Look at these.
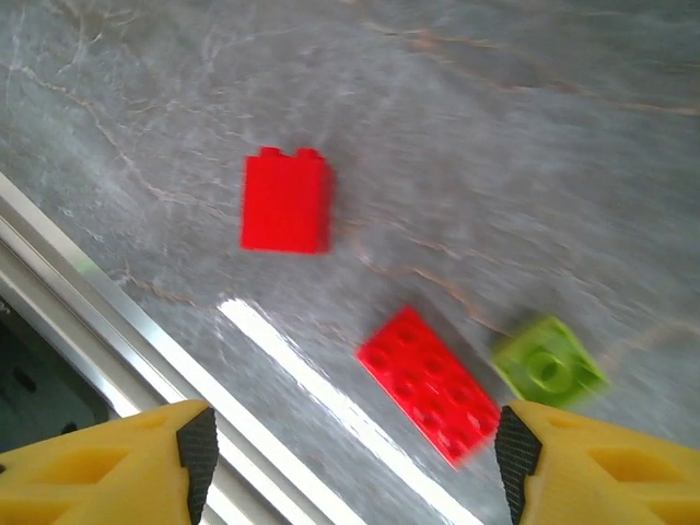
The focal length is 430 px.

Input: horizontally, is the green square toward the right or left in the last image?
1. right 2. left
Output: 1
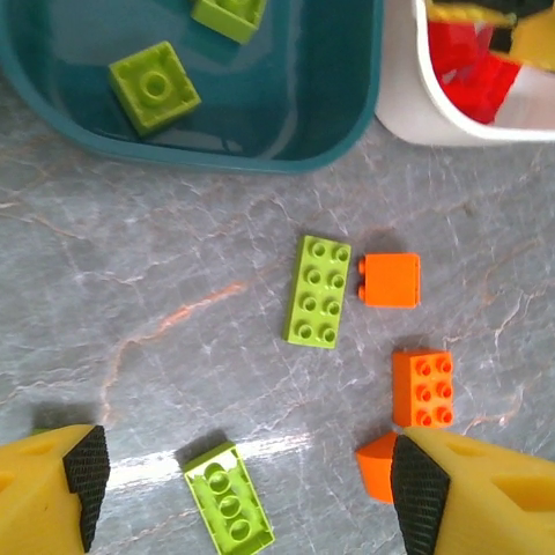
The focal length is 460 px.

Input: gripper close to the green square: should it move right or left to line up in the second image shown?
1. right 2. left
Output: 2
